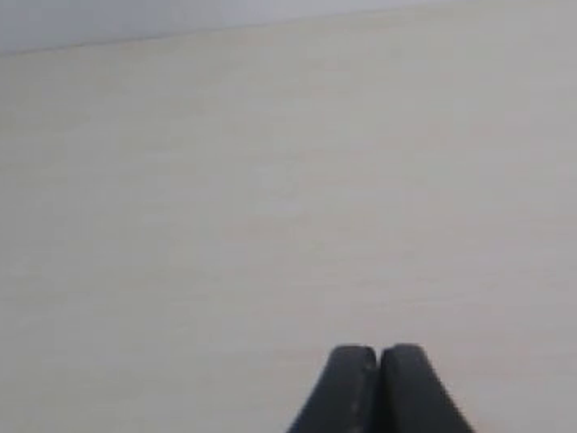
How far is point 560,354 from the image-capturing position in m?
0.340

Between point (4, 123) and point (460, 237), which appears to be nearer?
point (460, 237)

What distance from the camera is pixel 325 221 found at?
0.452 metres

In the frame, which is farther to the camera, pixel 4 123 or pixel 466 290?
pixel 4 123

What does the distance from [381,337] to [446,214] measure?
0.317 feet

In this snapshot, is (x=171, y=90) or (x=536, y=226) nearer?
(x=536, y=226)

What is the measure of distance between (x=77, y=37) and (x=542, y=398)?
559mm

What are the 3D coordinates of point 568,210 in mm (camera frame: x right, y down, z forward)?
(152, -3, 418)

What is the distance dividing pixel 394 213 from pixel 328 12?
30.6cm

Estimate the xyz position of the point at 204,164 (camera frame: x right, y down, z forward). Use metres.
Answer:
(-0.054, -0.034, 0.527)

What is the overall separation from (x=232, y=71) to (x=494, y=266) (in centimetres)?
31.6

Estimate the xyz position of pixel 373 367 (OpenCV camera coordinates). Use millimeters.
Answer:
(12, 20, 108)

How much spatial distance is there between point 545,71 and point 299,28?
229 millimetres

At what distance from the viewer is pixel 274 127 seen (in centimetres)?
55.2

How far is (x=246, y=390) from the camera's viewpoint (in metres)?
0.362

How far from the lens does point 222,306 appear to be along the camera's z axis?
0.411 meters

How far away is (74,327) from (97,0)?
384mm

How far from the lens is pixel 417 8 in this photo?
2.211 ft

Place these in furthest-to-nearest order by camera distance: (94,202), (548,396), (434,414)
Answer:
1. (94,202)
2. (548,396)
3. (434,414)

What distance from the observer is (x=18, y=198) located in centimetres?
53.6

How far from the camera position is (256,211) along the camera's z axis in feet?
1.554

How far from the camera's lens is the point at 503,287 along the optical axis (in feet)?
1.248

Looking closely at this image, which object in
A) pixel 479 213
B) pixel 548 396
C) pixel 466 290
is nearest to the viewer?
pixel 548 396
